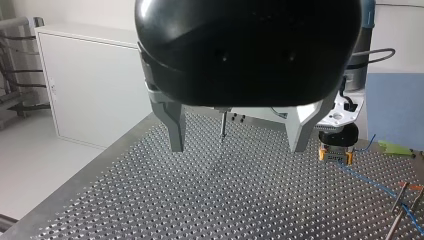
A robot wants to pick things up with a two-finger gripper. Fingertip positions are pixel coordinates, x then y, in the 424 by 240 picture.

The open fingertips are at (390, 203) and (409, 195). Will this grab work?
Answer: Yes

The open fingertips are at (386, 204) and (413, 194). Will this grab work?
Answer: Yes

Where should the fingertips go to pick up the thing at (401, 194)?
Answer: [[395, 191], [408, 206]]

